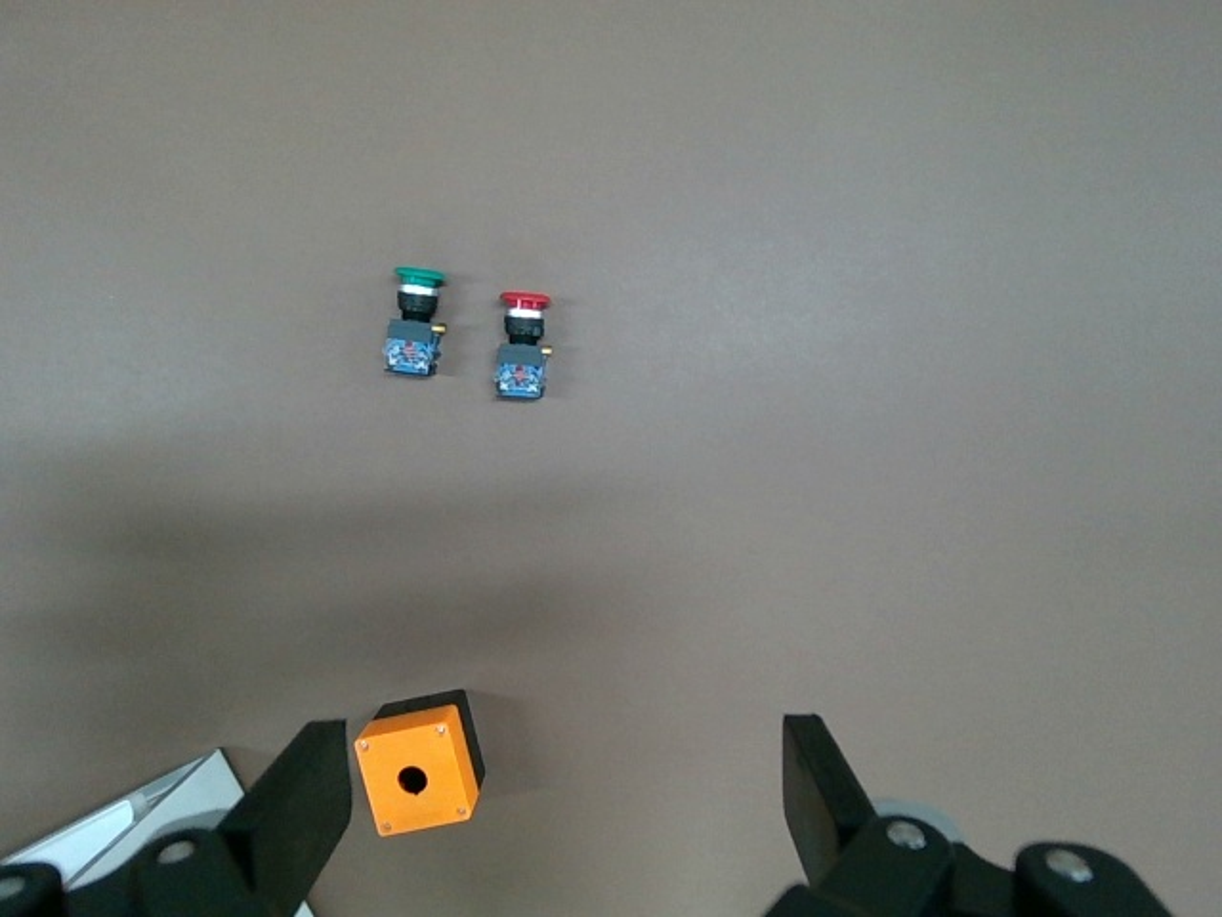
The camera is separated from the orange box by 545 mm.
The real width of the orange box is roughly 88 mm.
